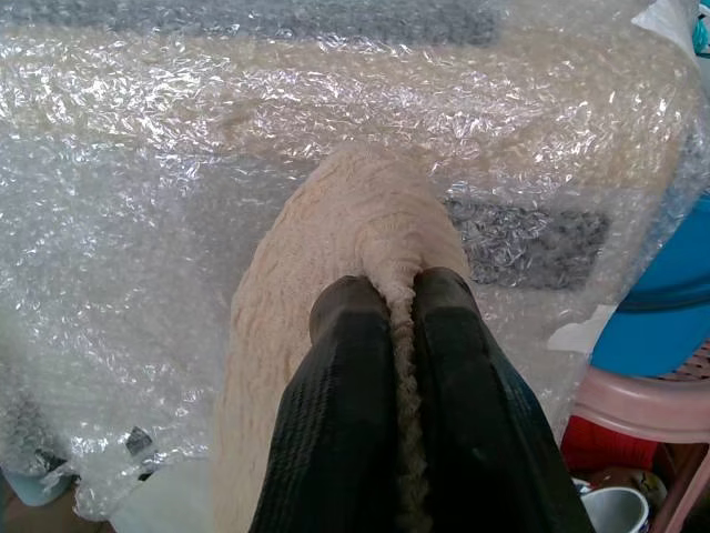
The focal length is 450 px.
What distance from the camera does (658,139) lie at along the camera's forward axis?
0.203m

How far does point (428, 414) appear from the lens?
0.061m

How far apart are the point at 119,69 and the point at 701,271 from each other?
1.686 ft

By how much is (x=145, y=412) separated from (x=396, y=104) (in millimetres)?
267

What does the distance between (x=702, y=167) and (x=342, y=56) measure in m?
0.175

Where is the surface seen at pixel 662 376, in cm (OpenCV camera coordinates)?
(39.6, 14.9, 57.2)

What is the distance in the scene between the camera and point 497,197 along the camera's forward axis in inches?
8.74

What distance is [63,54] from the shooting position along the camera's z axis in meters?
0.228

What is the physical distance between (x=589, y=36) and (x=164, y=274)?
25.2 centimetres

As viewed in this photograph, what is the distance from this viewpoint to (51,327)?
0.303 metres

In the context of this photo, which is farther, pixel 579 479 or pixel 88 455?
pixel 579 479

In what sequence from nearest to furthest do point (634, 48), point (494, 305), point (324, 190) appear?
point (324, 190) < point (634, 48) < point (494, 305)

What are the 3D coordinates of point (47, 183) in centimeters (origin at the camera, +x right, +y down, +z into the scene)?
(-17.4, -4.4, 25.7)

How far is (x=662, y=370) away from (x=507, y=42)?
1.733 feet

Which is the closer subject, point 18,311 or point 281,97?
point 281,97

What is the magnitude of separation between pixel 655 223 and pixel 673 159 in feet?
0.106

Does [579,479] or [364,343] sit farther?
[579,479]

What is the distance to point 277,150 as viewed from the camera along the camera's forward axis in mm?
226

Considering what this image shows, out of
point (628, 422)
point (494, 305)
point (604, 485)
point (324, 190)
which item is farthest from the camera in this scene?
point (604, 485)

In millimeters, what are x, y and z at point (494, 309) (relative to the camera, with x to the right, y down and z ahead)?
(79, 27, 250)

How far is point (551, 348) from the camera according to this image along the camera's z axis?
0.259 m

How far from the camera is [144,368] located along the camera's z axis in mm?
303

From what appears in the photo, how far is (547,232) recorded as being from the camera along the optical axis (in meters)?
0.227
